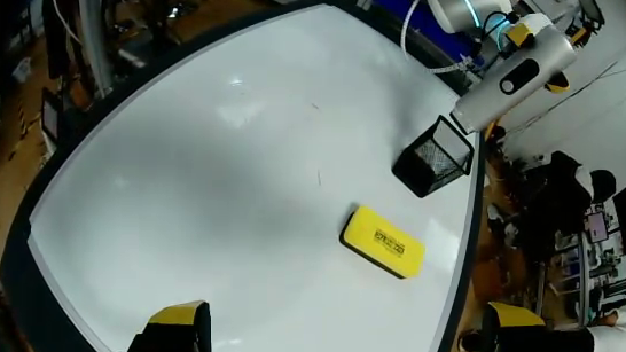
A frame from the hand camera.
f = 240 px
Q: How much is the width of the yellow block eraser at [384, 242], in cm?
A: 5.3 cm
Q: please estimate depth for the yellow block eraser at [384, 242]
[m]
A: 0.289 m
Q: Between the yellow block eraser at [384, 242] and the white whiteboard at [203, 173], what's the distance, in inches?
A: 9.2 in
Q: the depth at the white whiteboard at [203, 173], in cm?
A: 24.7 cm
